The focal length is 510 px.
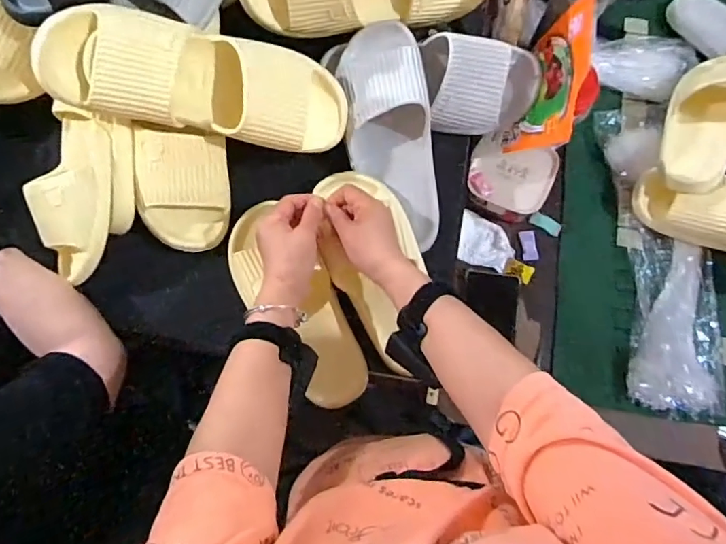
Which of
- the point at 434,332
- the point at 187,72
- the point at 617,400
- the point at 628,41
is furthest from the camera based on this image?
the point at 628,41

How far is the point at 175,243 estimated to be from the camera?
600mm

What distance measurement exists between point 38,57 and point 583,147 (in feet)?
2.32

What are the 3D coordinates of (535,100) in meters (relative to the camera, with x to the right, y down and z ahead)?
(0.221, -0.220, 0.652)

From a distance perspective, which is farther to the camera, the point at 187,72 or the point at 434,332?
the point at 187,72

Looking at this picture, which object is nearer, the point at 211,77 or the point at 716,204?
the point at 211,77

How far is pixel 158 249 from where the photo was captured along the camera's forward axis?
25.09 inches

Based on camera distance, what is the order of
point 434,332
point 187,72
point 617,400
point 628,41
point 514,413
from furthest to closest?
1. point 628,41
2. point 617,400
3. point 187,72
4. point 434,332
5. point 514,413

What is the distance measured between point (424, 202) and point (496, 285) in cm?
20.1

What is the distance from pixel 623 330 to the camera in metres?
0.71

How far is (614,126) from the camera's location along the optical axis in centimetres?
77.8

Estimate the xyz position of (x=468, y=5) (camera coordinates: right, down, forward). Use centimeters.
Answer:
(13.7, -34.5, 65.8)

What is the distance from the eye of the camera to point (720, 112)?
0.70 meters

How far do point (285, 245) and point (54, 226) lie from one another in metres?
0.26

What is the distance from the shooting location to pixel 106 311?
0.61m

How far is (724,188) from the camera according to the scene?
2.253 feet

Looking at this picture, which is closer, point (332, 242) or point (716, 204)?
point (332, 242)

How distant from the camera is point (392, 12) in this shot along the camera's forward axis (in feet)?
2.09

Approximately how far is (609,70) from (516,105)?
239mm

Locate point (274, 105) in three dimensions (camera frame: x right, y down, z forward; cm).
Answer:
(-9.5, -17.9, 54.8)

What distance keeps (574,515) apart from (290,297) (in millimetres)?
306

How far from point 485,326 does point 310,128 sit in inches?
11.79

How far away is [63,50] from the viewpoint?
1.641 ft
